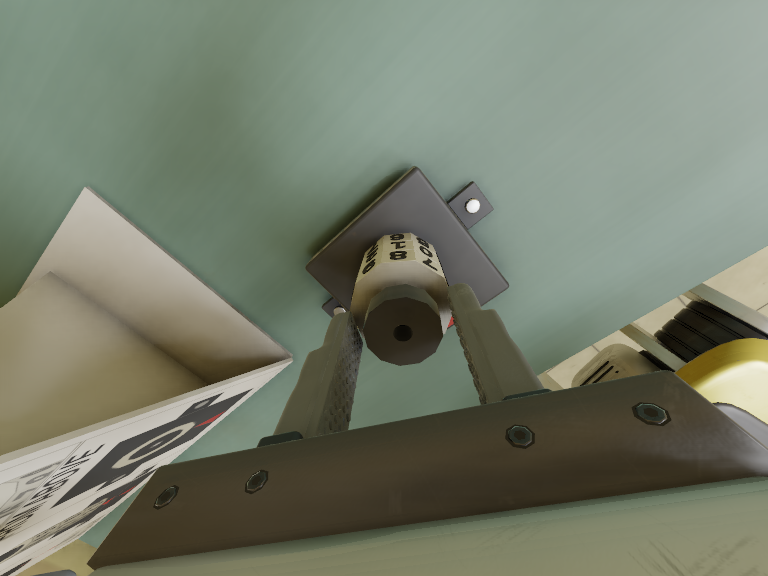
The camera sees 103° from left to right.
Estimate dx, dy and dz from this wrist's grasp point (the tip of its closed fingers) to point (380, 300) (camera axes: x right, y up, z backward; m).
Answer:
(-0.011, 0.008, 0.016)

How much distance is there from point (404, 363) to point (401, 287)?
0.036 meters

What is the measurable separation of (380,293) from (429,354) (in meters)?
0.036

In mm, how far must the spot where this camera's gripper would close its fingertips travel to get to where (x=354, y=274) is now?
69

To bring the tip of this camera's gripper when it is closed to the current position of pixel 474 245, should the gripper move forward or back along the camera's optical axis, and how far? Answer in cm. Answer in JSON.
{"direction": "forward", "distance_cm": 4.7}

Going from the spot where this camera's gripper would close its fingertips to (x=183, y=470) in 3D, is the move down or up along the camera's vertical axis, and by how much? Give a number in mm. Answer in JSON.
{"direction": "down", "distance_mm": 27}

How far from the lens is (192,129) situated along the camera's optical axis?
200mm

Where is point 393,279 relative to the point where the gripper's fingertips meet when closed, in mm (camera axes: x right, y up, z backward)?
(-5, 18, 0)

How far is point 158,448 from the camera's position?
0.239 metres

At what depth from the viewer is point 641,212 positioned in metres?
0.209

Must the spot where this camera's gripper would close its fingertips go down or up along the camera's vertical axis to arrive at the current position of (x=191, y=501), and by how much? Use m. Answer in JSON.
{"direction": "down", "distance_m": 0.028}

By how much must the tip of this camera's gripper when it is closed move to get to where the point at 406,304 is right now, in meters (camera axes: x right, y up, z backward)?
(0.000, 0.007, 0.020)

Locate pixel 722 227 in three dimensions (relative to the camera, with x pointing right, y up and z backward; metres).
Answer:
(0.232, 0.041, -0.211)

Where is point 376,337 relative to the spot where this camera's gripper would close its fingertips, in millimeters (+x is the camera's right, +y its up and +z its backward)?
(-13, -9, 13)

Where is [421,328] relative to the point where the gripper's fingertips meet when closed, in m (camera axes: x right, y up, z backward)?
(0.007, -0.004, 0.016)

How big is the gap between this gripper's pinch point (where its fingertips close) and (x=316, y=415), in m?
0.071

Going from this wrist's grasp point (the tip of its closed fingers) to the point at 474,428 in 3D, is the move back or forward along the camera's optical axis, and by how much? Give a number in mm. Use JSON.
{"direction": "back", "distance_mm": 95}

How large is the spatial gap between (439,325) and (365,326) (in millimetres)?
33

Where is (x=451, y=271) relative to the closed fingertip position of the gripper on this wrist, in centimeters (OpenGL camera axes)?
(3.6, 2.5, -5.5)

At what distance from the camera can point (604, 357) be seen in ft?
1.454
